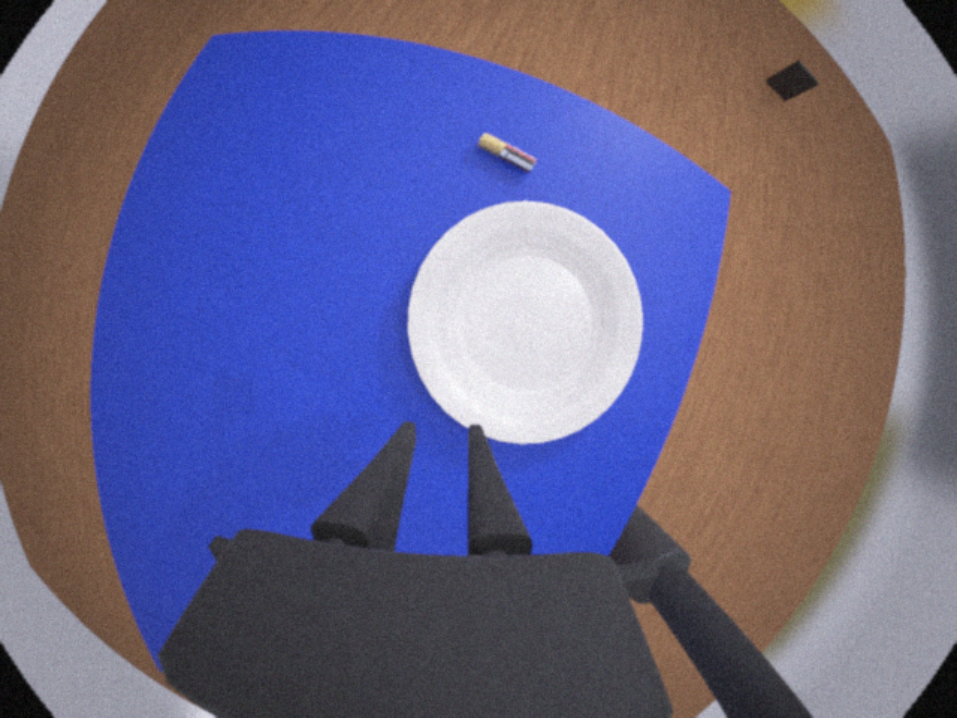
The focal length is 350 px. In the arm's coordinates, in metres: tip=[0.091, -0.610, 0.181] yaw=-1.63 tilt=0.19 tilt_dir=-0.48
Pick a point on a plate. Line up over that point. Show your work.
Plate: at (525, 322)
Going straight down, the gripper lands at: (441, 383)
Error right in the picture ~ 0.067 m
Error up in the picture ~ 0.049 m
Picture right, in the arm's axes = (cos(yaw), sin(yaw)) = (cos(-1.63), sin(-1.63)) = (-0.059, -0.998)
Picture up, in the arm's axes = (-sin(yaw), cos(yaw)) = (0.998, -0.059)
Move = error right * picture right + error up * picture up = 0.067 * (-0.059, -0.998) + 0.049 * (0.998, -0.059) = (0.045, -0.070) m
Target = tip + move = (0.091, -0.610) + (0.045, -0.070) = (0.136, -0.680) m
Length of the move = sqrt(0.045**2 + (-0.070)**2) = 0.083 m
Lined up already (within 0.02 m)? 0.083 >= 0.02, so no
